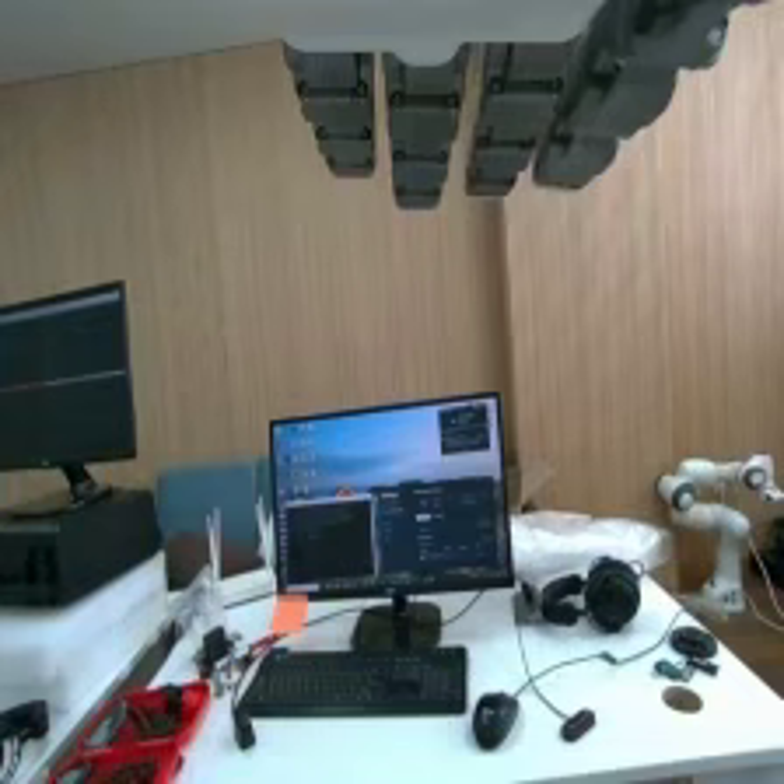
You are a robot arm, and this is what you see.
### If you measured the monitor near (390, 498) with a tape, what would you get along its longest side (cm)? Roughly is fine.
54 cm

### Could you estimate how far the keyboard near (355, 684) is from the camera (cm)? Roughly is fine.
93 cm

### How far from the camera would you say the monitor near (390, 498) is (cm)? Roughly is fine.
109 cm

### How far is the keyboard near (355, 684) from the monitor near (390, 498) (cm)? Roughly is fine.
30 cm

